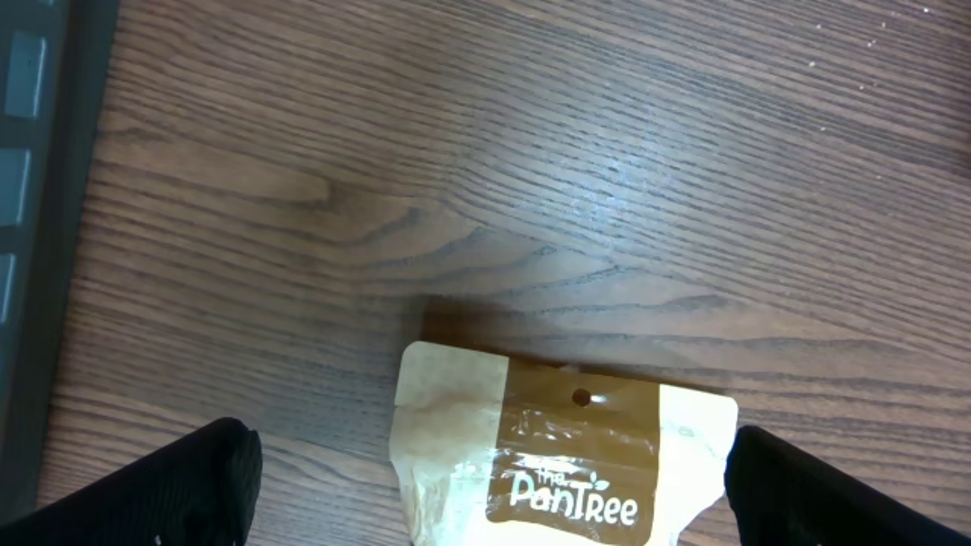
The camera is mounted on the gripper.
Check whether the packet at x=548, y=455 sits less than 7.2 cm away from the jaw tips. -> No
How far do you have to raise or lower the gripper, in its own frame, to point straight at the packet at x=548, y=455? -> Down 7.9 cm
